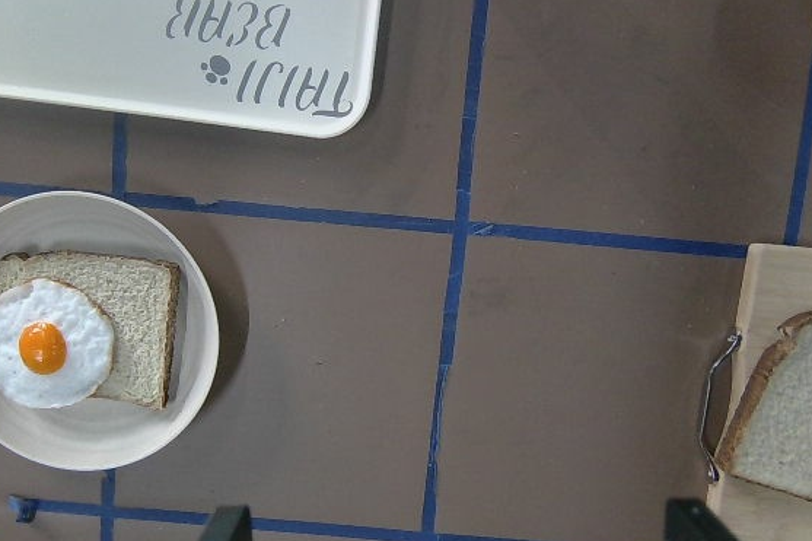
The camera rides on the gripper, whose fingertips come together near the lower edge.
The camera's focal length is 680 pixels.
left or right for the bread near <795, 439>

right

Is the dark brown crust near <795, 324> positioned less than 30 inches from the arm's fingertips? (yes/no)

Yes.

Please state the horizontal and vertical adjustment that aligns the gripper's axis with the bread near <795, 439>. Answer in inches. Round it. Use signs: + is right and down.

(10, 4)

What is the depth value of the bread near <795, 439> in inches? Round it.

19

